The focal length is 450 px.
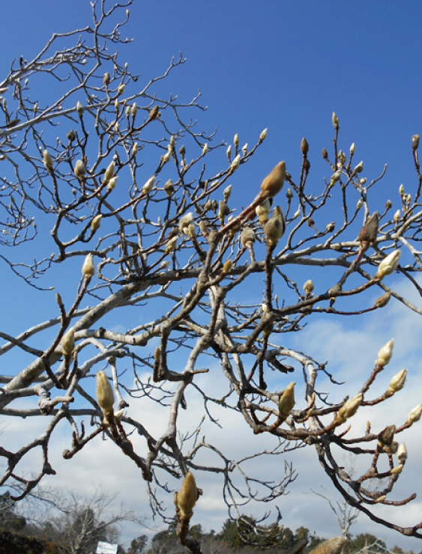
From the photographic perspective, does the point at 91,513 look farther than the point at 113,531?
No

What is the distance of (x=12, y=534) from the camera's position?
2310cm

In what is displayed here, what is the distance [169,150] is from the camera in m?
3.13

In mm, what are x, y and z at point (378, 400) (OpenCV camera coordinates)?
(543, 399, 1434)

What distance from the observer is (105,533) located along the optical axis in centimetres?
2939

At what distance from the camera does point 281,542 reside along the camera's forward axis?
3.74 m

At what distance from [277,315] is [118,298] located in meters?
1.96

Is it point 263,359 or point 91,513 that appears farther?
point 91,513

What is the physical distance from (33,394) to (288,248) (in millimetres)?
1742

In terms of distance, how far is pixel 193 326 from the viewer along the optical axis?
78.0 inches

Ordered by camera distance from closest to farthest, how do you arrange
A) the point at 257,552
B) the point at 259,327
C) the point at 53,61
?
the point at 259,327
the point at 53,61
the point at 257,552

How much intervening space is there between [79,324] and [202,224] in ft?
5.74

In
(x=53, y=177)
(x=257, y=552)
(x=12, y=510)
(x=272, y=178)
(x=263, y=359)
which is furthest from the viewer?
(x=257, y=552)

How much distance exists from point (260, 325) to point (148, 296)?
2.79 meters

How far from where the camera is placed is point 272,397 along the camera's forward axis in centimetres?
174

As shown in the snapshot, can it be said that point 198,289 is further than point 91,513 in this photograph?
No

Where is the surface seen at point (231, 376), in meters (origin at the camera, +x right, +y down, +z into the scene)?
(0.10, 0.49, 2.17)

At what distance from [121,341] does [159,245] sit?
0.57 m

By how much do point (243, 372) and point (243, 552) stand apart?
3425cm

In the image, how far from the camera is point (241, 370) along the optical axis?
6.52 feet

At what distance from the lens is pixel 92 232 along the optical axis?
2.22 metres

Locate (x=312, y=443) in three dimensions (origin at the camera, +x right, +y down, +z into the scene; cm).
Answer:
(38, 63, 167)

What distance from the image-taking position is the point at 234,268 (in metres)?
2.92
